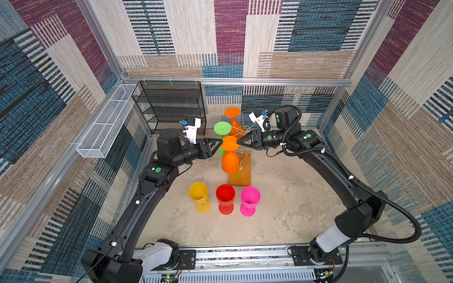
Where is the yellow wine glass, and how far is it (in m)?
(196, 192), 0.806 m
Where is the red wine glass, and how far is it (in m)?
(225, 198), 0.750 m
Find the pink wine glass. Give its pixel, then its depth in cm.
(251, 196), 81.1 cm
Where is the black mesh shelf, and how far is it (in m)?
(169, 104), 1.110 m
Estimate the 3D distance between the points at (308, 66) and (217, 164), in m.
0.726
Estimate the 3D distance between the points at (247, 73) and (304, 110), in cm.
46.7
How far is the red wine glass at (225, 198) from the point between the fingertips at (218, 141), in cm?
24.9
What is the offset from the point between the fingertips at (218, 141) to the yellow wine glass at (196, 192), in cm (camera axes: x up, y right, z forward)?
-22.6, -10.5, 13.3
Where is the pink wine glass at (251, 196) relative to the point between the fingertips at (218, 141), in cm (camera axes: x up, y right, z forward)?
-24.5, 14.1, 13.7
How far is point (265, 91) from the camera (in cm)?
106.7
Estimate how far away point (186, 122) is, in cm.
60.1
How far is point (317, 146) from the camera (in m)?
0.515
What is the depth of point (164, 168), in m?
0.498
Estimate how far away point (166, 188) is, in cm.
50.8
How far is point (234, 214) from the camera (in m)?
0.876
